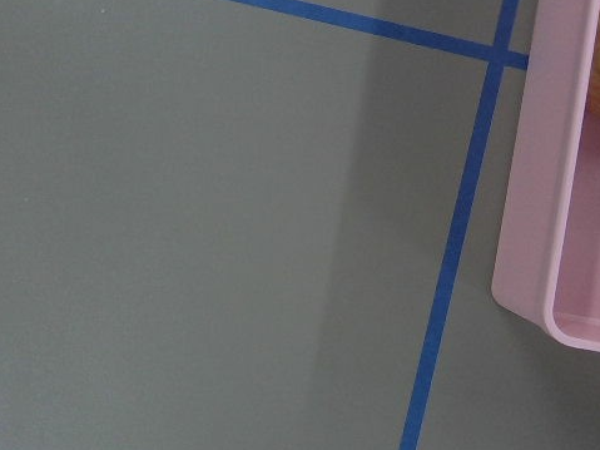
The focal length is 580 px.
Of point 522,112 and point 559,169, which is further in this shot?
point 522,112

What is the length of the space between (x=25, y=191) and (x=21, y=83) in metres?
0.07

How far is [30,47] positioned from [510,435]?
0.37m

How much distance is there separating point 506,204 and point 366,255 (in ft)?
0.29

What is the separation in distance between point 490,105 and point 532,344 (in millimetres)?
146

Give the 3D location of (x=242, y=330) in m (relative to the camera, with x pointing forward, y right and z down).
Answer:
(0.349, -0.035, 0.063)

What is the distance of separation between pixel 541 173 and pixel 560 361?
12.5 centimetres

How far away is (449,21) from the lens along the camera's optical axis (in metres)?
0.36

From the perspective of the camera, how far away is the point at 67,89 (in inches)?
13.98

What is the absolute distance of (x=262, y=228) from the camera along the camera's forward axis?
1.157 feet

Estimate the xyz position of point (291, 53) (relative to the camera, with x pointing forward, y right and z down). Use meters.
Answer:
(0.358, -0.005, -0.105)

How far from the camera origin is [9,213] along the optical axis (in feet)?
1.15

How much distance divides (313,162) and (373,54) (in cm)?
7.5

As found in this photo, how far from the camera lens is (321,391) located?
0.35 meters

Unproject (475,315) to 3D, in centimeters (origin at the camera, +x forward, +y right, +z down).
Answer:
(35.1, 10.6, 5.4)

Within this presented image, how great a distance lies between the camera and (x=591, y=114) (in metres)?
0.35

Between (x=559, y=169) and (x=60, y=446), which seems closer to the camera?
(x=559, y=169)

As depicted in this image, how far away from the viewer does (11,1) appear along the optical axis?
0.36 metres

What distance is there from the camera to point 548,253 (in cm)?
26.5

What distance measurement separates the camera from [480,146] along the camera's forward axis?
0.36 meters
